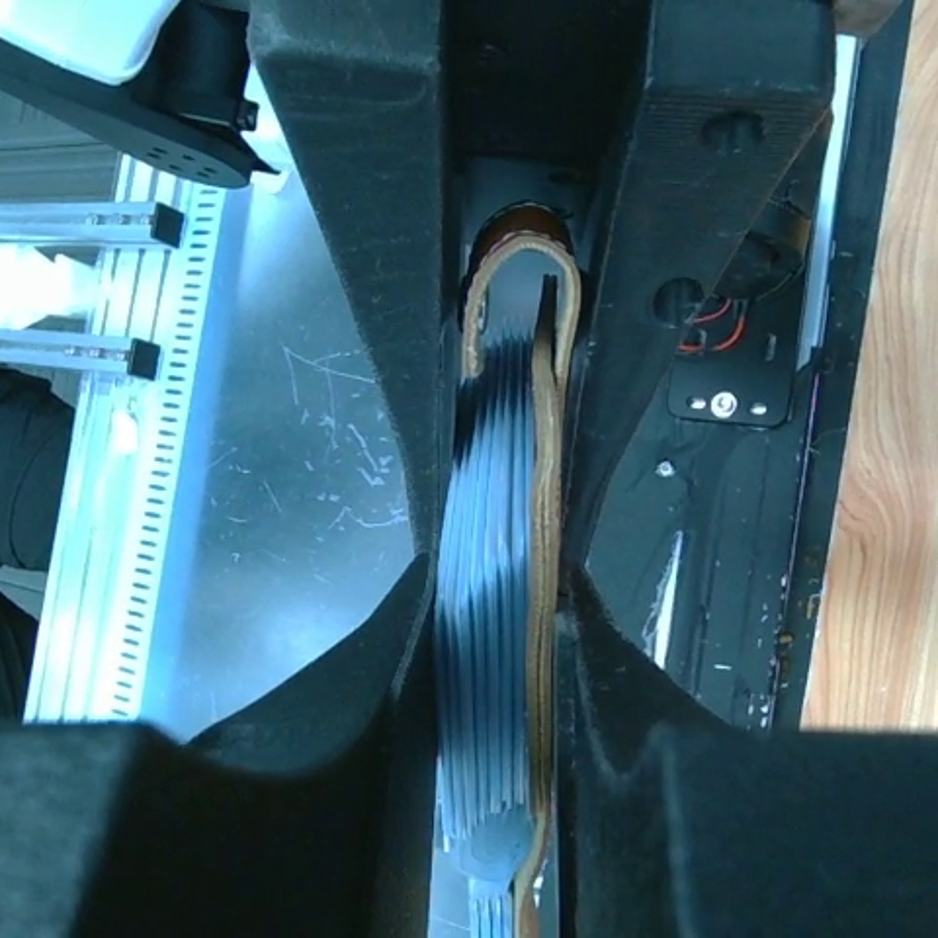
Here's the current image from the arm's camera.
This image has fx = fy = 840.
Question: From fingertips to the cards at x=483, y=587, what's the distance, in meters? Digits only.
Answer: 0.026

